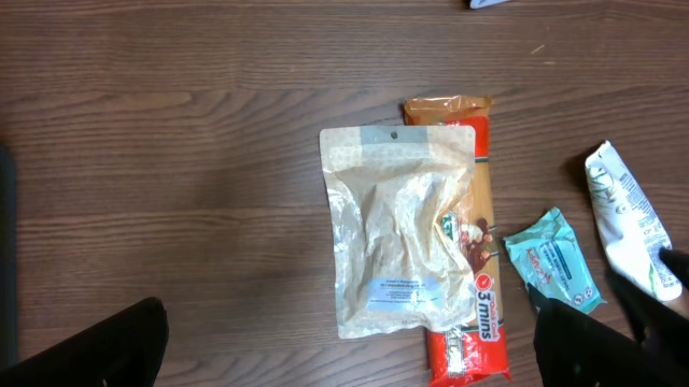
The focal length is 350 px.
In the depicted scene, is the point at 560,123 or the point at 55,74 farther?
the point at 560,123

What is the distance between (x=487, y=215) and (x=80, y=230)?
424mm

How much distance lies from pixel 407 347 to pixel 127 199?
0.346 metres

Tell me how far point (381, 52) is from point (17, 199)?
0.404m

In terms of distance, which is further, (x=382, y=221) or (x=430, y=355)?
(x=430, y=355)

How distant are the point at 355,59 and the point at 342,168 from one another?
4.74 inches

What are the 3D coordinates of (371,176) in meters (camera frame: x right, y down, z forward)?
(0.027, -0.019, 0.369)

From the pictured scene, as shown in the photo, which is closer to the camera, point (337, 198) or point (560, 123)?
point (337, 198)

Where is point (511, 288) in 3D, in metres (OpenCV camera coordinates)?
(0.197, 0.112, 0.415)

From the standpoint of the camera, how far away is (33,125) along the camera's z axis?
345 millimetres

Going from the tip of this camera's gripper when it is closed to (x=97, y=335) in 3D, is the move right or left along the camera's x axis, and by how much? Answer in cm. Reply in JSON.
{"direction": "left", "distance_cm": 4.9}

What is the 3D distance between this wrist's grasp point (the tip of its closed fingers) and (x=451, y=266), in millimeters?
285

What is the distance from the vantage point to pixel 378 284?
1.203 feet

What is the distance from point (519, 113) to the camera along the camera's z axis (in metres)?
0.408

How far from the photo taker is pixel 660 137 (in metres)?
0.433

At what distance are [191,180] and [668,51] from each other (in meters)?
0.588

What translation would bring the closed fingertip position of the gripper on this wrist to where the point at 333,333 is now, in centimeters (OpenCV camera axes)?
(-1.4, 12.2, 29.5)

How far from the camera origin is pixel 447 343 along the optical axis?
380 mm

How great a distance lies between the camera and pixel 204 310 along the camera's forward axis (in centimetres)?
37.2

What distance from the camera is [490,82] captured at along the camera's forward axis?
402 millimetres

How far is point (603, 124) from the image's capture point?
0.422 metres

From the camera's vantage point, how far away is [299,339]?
0.386 m

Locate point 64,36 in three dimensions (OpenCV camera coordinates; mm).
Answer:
(-282, -159, 346)

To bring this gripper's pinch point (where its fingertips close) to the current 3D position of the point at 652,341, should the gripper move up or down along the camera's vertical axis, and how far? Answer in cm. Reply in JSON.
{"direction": "down", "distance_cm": 6.7}

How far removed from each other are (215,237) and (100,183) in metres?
0.128
